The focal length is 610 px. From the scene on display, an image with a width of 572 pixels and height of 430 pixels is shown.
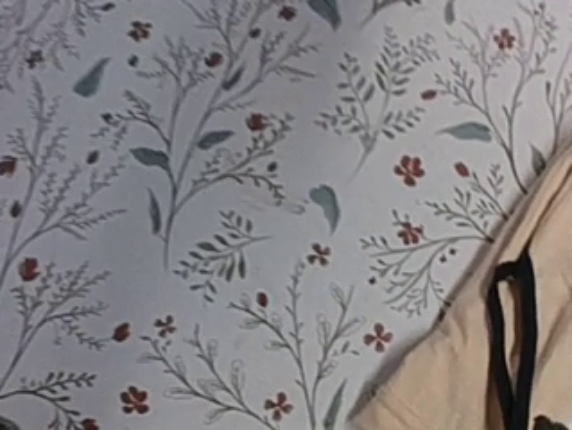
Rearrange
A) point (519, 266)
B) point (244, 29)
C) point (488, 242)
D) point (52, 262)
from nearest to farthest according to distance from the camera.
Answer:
point (519, 266), point (488, 242), point (52, 262), point (244, 29)

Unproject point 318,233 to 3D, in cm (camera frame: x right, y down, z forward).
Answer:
(1.7, 1.0, 33.1)

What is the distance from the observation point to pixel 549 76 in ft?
1.101

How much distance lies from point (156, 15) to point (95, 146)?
0.099m

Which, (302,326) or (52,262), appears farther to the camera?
(52,262)

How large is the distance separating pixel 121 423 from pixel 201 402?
0.048 m

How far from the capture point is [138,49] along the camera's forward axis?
1.258 feet

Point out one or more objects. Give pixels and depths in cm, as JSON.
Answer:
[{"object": "underwear", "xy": [562, 296], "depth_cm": 28.8}]

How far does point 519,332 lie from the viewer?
0.288m

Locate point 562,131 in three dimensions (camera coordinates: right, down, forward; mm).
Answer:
(159, -45, 325)

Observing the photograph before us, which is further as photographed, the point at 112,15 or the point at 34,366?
the point at 112,15

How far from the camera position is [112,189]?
357mm

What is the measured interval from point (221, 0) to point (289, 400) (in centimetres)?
25.3

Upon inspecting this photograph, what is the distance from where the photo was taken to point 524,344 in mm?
282

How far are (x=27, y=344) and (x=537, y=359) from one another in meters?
0.281

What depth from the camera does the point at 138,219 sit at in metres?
0.349

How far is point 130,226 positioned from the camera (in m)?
0.349

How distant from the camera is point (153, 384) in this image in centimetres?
32.1
